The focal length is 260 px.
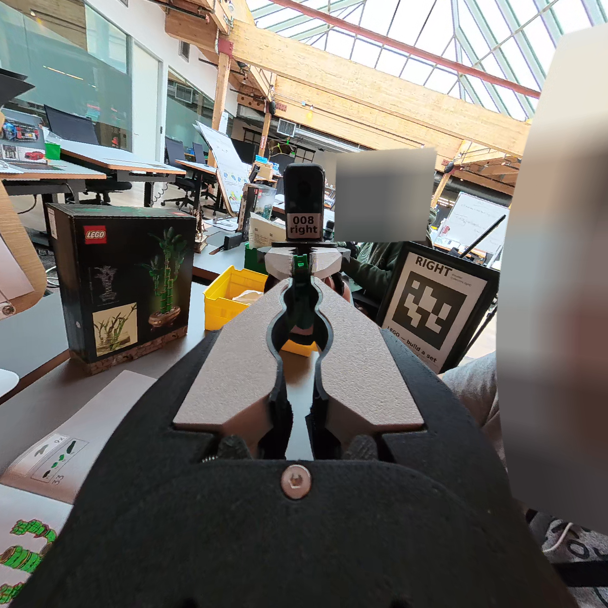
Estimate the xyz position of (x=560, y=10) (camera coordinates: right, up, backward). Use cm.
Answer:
(412.6, 470.5, -409.5)

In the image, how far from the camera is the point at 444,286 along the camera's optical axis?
0.60 m

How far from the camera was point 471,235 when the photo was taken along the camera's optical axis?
2937 millimetres

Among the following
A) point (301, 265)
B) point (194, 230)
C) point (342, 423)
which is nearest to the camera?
point (342, 423)

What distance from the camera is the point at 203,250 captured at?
102.6cm

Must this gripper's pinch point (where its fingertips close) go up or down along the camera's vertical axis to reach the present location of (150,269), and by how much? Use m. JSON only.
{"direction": "up", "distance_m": 0.045}

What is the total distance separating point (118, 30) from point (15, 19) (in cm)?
181.2

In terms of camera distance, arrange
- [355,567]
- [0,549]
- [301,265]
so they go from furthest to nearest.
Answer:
[0,549] → [301,265] → [355,567]

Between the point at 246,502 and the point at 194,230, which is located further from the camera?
the point at 194,230

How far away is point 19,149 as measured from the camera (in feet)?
4.87

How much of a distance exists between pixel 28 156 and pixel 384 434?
2426 millimetres

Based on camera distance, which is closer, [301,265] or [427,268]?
[301,265]

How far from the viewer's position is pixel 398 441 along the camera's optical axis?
6.1 centimetres

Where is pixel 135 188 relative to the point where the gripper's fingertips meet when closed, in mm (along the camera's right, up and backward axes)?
(-3085, 2088, -4506)

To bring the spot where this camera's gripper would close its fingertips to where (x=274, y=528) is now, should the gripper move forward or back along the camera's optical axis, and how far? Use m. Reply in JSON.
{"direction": "back", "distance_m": 0.109}

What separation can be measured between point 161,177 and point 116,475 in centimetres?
325.4

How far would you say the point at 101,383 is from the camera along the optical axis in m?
0.42

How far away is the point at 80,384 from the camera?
1.330ft

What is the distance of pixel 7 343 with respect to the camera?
0.43 m

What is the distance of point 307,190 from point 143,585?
29.3cm

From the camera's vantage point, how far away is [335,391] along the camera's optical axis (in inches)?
2.85

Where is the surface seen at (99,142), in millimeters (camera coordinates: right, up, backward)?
(-3724, 2939, -4655)

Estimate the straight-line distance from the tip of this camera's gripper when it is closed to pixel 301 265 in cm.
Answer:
0.9

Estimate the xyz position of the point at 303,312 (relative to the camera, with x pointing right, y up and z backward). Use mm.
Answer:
(0, -5, -160)

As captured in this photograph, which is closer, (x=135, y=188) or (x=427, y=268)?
(x=427, y=268)

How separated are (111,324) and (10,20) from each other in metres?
5.30

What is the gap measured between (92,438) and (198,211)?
83.4cm
